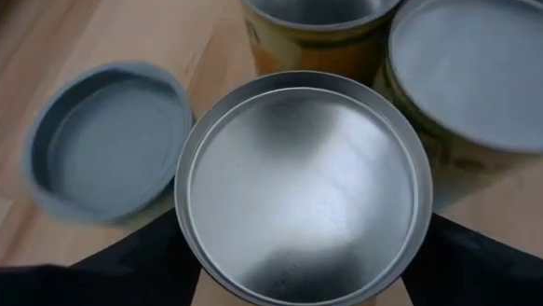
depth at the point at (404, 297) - 0.160 m
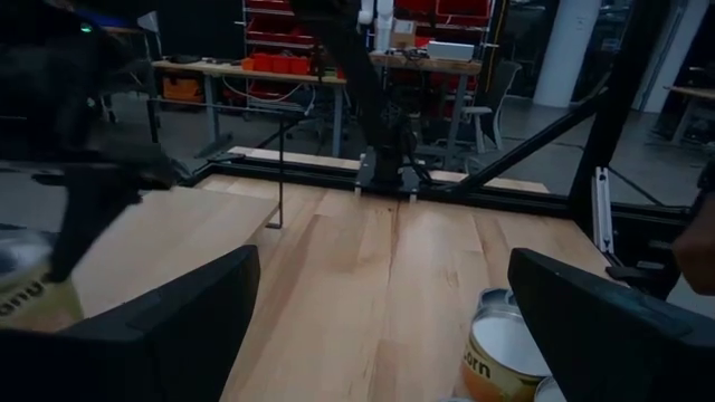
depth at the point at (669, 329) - 0.061 m
